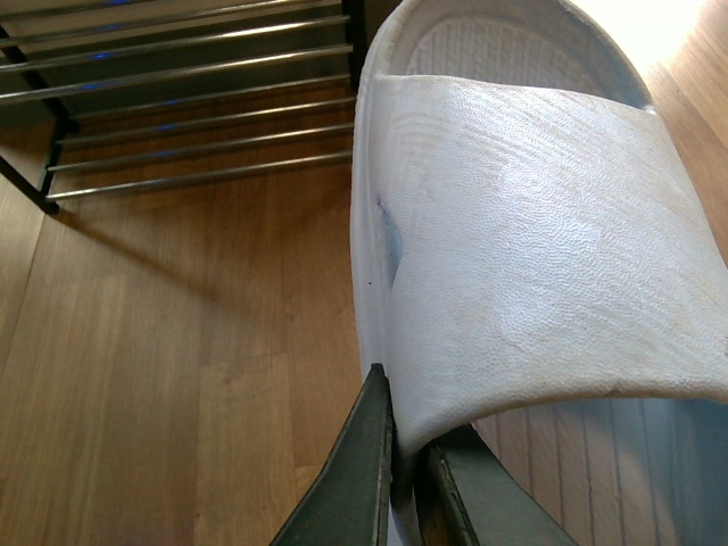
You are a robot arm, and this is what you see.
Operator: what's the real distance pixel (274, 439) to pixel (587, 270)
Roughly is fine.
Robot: I get 466 mm.
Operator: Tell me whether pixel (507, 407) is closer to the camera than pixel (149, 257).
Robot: yes
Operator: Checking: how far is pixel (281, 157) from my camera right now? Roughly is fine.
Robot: Its depth is about 693 mm.
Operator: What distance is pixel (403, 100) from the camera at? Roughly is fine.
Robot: 105 mm, roughly.
